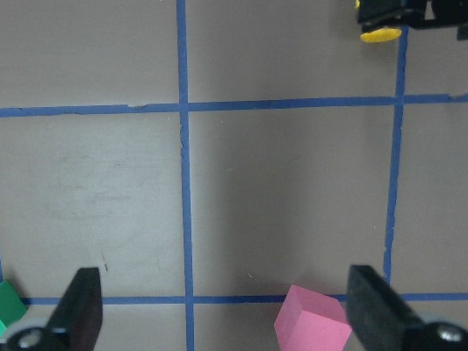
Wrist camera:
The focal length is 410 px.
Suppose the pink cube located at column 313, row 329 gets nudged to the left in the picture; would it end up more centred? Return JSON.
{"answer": "yes"}
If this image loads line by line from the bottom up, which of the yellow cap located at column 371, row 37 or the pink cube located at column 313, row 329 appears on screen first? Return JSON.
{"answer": "the pink cube"}
